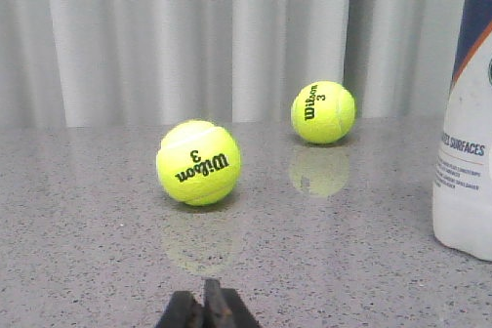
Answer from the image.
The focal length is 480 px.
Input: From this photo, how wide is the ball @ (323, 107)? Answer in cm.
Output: 6.5 cm
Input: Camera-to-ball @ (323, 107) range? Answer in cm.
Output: 49.6 cm
